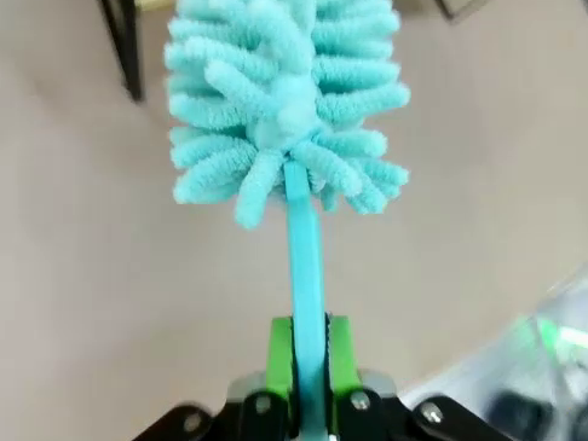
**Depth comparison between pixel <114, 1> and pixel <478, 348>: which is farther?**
Pixel <478, 348>

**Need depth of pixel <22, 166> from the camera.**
0.35 m

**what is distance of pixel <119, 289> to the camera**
0.38 m

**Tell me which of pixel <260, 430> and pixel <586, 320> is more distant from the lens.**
Pixel <586, 320>

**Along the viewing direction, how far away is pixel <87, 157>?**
0.37 m

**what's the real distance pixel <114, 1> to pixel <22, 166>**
0.19 m

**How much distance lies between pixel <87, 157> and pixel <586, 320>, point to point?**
0.82 m

